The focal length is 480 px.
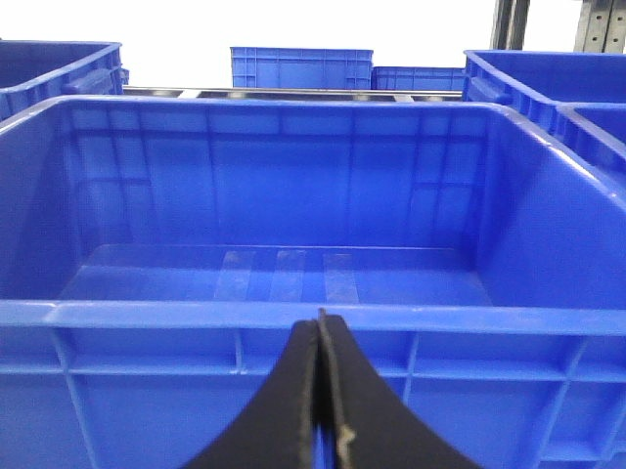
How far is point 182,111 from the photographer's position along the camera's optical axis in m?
0.421

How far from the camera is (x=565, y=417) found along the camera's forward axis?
0.199 metres

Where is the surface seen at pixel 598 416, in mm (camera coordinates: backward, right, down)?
(-199, 116, 79)

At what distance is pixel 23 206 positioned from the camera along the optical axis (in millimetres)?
369

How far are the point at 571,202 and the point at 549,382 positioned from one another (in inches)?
6.01

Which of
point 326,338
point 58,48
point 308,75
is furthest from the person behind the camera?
point 308,75

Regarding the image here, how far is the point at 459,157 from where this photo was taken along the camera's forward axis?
443mm

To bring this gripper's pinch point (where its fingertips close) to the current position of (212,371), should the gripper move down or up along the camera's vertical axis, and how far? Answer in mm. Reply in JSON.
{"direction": "down", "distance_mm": 25}

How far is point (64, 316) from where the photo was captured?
6.80 inches

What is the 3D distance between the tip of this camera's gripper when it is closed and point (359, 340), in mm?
66

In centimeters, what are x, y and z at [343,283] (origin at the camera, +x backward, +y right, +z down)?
(-43.5, 2.4, 5.4)

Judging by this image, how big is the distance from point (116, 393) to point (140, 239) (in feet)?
1.016

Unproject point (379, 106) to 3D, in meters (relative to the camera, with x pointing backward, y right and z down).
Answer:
(-0.421, 0.054, -0.104)

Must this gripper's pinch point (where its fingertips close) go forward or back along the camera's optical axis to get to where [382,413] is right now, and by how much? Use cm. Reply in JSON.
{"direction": "back", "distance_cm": 4.3}

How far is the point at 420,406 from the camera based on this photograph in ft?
0.650

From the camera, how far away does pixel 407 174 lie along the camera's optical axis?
0.450 metres

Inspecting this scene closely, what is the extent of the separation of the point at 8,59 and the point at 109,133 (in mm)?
365

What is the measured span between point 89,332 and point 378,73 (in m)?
1.069

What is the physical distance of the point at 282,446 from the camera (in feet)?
0.218

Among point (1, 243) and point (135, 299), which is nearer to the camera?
point (1, 243)

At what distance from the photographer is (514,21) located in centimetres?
110.2

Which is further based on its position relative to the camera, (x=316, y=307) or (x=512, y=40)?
(x=512, y=40)

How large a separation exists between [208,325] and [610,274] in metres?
0.219

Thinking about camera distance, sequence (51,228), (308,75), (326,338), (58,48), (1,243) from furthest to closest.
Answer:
(308,75) → (58,48) → (51,228) → (1,243) → (326,338)

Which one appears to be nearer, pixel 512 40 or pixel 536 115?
pixel 536 115

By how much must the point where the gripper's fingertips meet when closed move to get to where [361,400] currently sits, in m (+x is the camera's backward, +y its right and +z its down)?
(0.039, 0.007, -0.003)

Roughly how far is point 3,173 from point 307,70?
78.6cm
